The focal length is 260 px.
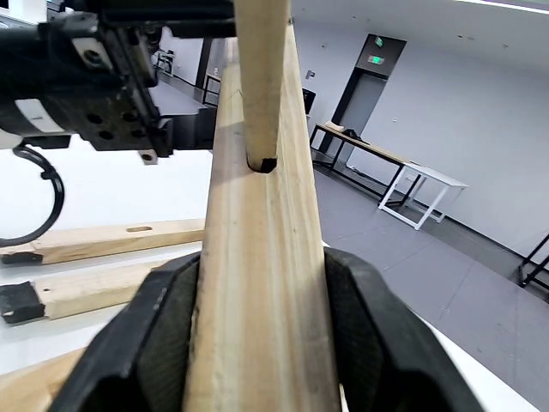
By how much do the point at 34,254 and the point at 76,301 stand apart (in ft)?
0.255

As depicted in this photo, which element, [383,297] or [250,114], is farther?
[250,114]

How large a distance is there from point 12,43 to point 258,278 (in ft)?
0.570

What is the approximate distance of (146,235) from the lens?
32.4 cm

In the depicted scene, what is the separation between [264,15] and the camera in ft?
0.207

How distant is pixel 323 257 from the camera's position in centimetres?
9.1

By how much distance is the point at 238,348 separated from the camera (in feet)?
0.240

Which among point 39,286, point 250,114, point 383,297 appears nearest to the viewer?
point 383,297

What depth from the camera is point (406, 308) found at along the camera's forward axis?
0.061 meters

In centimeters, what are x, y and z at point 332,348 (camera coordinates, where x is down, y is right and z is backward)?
(3.5, 1.8, -7.5)

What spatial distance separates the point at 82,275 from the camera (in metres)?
0.252

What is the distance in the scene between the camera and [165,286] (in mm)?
68

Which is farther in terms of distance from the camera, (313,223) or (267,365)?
(313,223)

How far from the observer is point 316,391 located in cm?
6.9

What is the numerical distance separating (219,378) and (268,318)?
0.066 feet

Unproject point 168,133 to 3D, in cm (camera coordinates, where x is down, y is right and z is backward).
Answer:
(-6.0, -6.5, -16.6)

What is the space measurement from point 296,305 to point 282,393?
23 mm

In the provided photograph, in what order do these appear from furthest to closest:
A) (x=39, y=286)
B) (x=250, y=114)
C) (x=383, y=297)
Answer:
(x=39, y=286) → (x=250, y=114) → (x=383, y=297)

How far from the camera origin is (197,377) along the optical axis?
0.070 m

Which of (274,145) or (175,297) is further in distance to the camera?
(274,145)

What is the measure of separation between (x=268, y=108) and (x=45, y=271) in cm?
30.2

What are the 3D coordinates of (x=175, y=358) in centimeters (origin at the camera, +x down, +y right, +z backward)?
(3.4, -2.5, -6.7)
